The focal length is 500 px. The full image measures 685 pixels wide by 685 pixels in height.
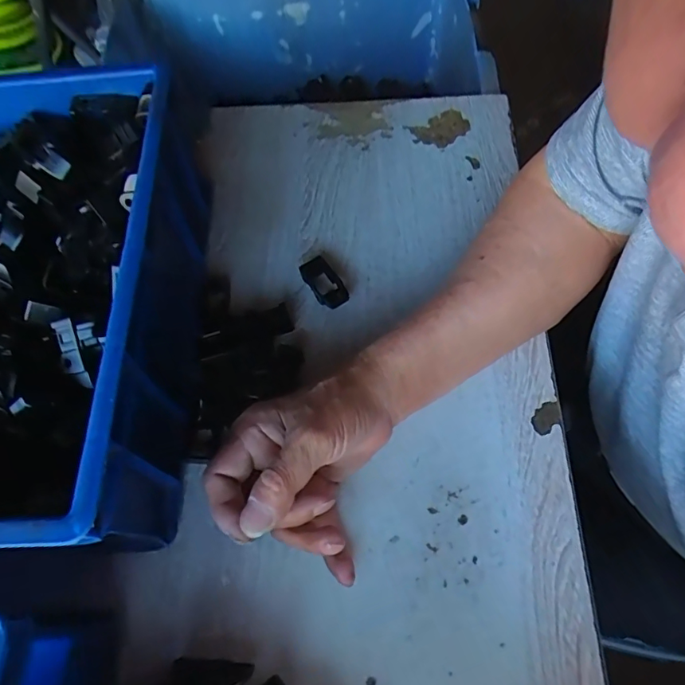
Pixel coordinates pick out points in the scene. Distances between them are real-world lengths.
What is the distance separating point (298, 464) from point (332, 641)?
0.408 feet

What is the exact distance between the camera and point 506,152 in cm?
47.7

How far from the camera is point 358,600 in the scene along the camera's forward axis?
32.1 cm

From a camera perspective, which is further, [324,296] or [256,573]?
[324,296]

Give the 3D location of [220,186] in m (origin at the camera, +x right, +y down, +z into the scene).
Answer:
(-0.117, -0.149, 0.478)

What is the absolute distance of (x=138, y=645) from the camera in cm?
31.1

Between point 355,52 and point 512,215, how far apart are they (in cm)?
68.0

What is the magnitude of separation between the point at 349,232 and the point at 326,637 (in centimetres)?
32.0

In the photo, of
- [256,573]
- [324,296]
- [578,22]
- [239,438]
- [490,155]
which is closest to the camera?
[239,438]

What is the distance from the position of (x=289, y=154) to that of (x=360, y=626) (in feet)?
1.35

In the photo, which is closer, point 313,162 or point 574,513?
point 574,513

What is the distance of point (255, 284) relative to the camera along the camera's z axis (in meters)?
0.44

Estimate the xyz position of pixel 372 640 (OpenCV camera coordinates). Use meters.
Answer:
(0.019, 0.187, 0.312)

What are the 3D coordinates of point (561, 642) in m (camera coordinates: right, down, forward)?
(0.135, 0.184, 0.306)

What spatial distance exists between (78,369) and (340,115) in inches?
14.17

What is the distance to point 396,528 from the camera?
1.118ft

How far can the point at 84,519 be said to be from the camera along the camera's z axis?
0.23 meters

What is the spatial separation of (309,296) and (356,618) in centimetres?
24.5

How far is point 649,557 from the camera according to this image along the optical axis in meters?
0.50

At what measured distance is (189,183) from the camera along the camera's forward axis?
41.2 centimetres

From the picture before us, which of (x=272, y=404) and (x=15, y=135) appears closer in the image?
(x=272, y=404)

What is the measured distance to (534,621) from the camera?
0.31 meters

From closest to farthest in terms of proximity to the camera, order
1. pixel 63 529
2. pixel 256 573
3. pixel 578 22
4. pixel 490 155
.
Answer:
pixel 63 529
pixel 256 573
pixel 490 155
pixel 578 22
